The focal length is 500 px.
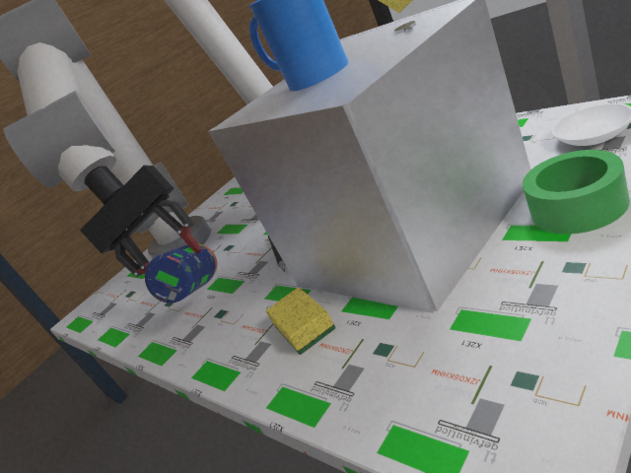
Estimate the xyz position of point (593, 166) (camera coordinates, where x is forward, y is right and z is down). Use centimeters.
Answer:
(59.8, 33.1, -8.4)

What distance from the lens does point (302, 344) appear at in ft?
1.963

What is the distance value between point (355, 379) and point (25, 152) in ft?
1.794

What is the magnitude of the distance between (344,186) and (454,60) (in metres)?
0.192

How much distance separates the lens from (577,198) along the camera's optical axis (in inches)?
21.35

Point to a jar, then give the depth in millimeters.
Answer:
[179, 273], 691 millimeters

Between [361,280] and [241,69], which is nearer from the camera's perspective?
[361,280]

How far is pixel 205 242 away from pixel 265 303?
345mm

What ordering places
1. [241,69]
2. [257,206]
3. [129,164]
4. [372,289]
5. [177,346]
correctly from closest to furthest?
[372,289] < [257,206] < [177,346] < [241,69] < [129,164]

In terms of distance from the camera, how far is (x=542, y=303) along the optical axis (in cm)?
50.4

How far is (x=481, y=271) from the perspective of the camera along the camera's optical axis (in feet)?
1.918

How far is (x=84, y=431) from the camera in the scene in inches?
86.25

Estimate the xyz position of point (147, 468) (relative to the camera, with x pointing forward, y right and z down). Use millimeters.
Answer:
(1824, -611, 843)

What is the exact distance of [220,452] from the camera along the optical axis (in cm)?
173.0

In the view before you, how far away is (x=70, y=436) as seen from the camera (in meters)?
2.206

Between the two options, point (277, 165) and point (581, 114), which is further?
point (581, 114)

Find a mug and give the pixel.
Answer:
(298, 40)

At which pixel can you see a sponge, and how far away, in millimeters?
(301, 320), 607 millimeters

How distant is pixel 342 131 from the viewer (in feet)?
1.542

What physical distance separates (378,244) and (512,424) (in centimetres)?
21.9
